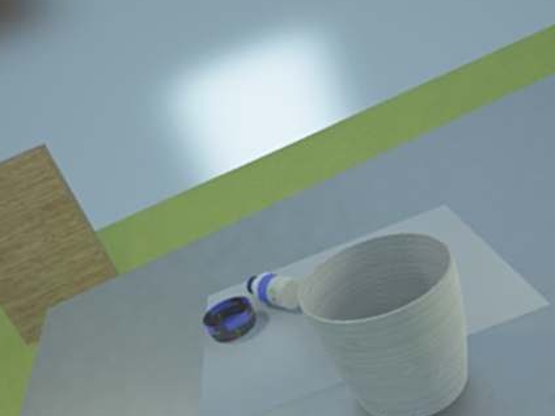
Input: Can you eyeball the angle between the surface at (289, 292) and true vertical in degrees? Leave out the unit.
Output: 1
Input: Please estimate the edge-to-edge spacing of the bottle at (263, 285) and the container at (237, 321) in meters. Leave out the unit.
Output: 0.015
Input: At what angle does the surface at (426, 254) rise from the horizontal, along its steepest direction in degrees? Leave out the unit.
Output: 87
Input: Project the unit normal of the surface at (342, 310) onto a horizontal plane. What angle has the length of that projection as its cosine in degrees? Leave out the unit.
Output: 7
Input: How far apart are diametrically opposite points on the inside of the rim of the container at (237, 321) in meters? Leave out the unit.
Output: 0.078
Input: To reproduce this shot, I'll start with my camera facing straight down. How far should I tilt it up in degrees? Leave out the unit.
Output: 71
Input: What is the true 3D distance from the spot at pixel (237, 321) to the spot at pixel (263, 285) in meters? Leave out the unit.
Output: 0.075
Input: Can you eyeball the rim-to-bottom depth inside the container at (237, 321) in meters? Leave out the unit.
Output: 0.030
